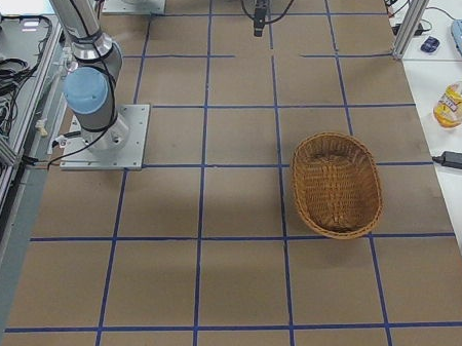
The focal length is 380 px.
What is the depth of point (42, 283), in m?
1.00
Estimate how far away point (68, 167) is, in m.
1.18
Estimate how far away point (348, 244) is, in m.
1.05
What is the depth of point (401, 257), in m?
1.03
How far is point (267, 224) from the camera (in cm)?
108.3
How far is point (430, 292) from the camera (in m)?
0.98
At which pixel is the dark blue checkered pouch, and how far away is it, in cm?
(430, 44), 152.5 cm
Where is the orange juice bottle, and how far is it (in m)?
(457, 100), 1.263 m
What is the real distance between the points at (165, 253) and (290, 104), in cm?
65.4
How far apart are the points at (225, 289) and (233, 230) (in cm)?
16.7
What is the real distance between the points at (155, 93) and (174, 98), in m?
0.07
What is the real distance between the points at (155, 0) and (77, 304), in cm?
122.9
